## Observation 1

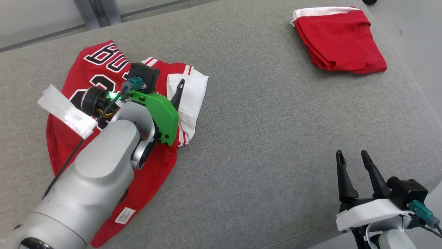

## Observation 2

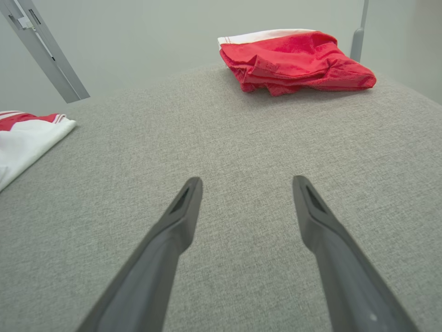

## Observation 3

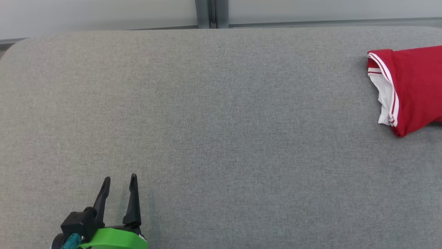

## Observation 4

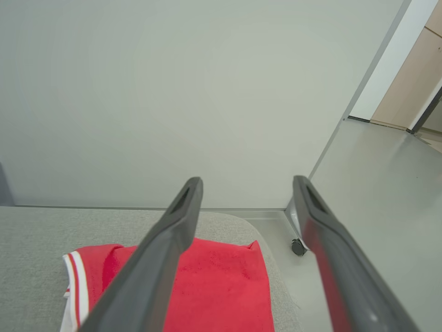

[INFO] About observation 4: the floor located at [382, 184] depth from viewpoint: 1.654 metres
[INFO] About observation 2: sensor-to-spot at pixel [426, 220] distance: 0.143 metres
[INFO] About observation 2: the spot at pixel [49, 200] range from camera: 0.220 metres
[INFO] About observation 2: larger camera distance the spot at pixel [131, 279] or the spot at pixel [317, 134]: the spot at pixel [317, 134]
